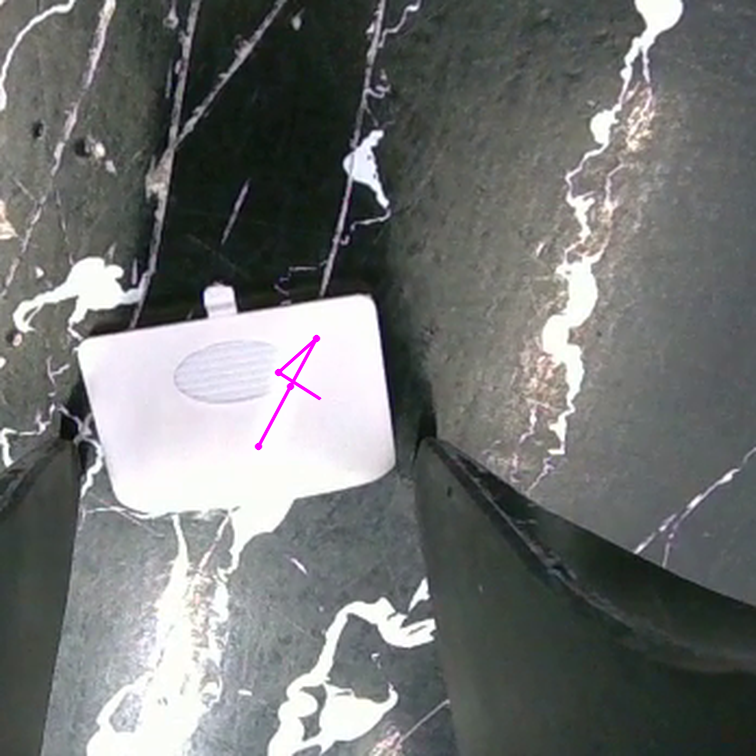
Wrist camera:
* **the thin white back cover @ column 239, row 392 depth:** 140 mm
